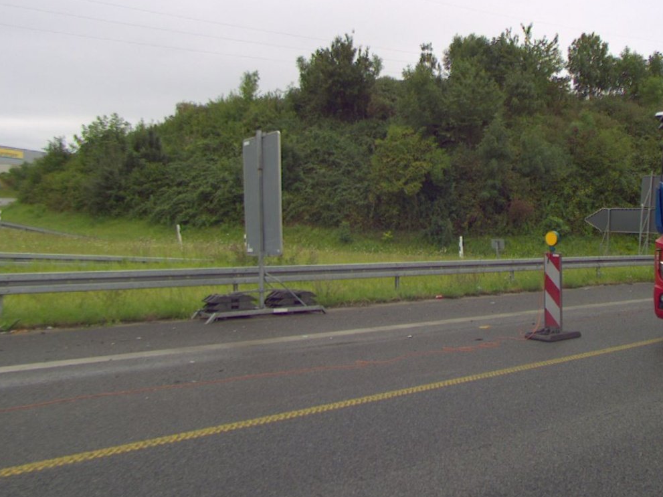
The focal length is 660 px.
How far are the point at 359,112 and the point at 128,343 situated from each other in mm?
45390

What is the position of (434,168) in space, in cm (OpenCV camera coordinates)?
(629, -473, 4020)

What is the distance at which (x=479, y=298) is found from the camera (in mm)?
14186

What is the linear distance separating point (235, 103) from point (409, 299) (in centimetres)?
4572

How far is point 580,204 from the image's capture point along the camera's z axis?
132 ft

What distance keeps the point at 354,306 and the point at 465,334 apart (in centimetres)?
367

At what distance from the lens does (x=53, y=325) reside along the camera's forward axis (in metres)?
10.2

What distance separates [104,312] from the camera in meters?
10.7

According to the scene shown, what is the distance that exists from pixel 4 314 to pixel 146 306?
2.12m

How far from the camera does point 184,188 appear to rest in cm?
4679

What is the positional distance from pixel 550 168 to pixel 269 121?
2171cm

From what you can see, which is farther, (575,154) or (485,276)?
(575,154)

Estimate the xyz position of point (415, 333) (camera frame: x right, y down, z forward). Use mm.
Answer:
(1200, 1164, 9470)

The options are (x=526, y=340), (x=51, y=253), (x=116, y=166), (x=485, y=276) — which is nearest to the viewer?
(x=526, y=340)

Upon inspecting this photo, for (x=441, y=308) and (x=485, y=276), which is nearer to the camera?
(x=441, y=308)

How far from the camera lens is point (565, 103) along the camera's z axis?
173 feet

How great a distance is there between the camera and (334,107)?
53.2 metres

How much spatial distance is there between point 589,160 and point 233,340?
1500 inches

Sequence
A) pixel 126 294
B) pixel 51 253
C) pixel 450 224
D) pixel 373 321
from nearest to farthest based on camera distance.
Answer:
pixel 373 321 < pixel 126 294 < pixel 51 253 < pixel 450 224

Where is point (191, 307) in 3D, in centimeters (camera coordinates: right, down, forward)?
(-239, 97, 1155)

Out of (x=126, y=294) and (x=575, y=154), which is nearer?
(x=126, y=294)

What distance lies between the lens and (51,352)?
8.07 meters

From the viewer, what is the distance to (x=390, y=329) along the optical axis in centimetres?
972
